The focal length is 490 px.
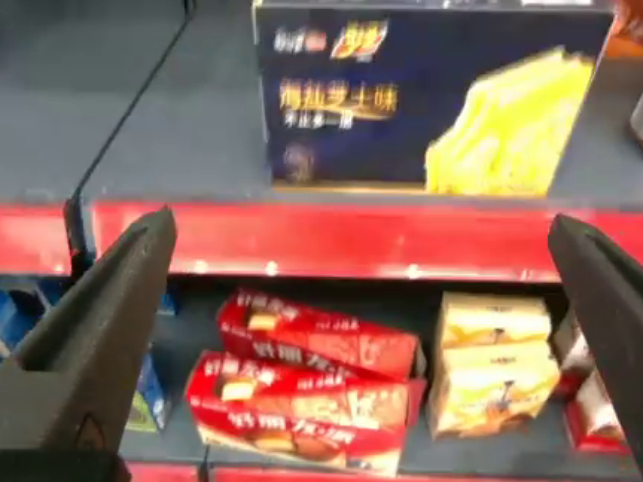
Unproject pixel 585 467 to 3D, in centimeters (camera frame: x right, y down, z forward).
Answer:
(30.4, 26.2, 54.8)

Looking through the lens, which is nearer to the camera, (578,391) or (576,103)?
(576,103)

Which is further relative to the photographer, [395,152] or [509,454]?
[509,454]

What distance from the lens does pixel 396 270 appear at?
0.950 ft

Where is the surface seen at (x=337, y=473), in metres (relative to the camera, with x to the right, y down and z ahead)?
(0.019, 0.273, 0.567)

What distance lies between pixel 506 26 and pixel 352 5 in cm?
7.0

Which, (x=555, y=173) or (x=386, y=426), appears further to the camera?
(x=386, y=426)

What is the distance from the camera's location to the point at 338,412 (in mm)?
516

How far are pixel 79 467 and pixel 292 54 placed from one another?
0.662 ft

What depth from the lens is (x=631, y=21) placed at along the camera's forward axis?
1.251ft

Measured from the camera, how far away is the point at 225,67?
410 millimetres

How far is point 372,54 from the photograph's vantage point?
22.6 centimetres

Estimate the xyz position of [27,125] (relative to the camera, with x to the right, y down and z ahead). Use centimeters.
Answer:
(-21.1, -8.3, 35.0)

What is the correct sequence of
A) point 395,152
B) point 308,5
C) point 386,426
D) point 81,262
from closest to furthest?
point 308,5, point 395,152, point 81,262, point 386,426

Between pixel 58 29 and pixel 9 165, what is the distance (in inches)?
9.26

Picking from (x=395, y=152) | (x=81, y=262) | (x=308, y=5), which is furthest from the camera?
(x=81, y=262)

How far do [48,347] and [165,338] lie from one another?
25.62 inches

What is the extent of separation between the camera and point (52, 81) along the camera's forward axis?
399 millimetres

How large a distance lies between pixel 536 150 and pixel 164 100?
0.877 feet

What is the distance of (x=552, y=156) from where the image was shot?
0.847 ft

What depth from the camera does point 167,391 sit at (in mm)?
641

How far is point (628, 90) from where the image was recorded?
1.190ft

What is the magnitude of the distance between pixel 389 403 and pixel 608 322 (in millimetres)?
458
